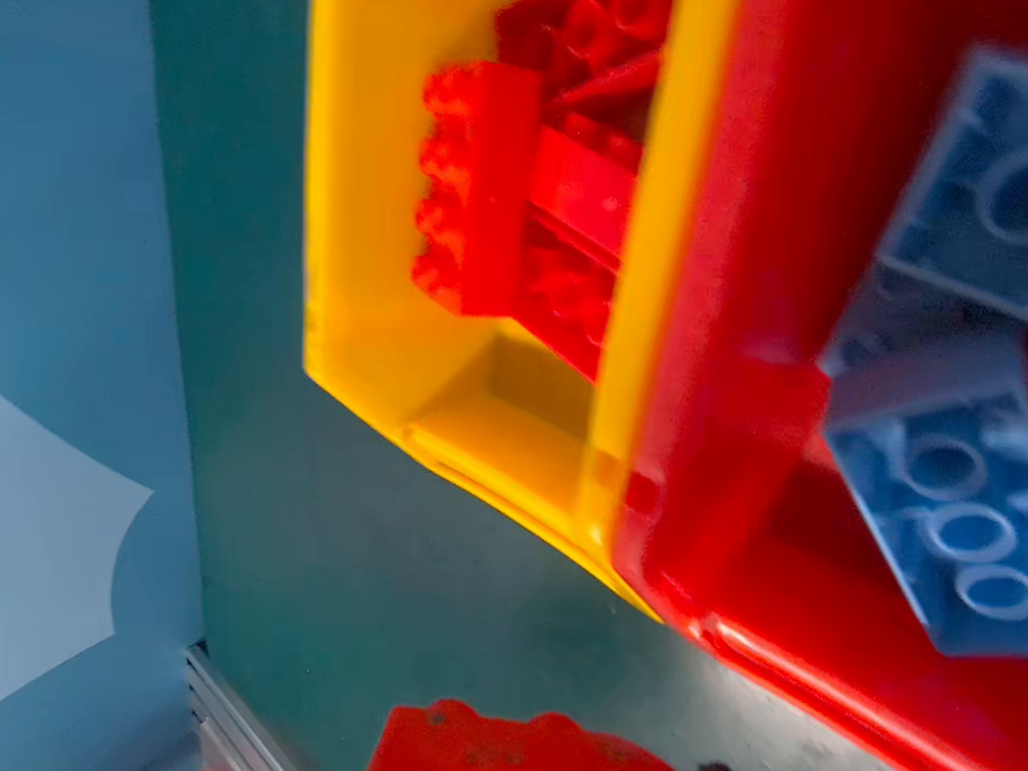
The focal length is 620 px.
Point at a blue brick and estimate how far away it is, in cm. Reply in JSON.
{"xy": [939, 426], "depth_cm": 11.1}
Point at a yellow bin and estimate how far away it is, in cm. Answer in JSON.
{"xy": [462, 388], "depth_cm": 23.0}
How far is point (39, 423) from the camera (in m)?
0.467
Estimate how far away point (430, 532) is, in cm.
29.3
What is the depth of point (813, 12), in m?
0.092
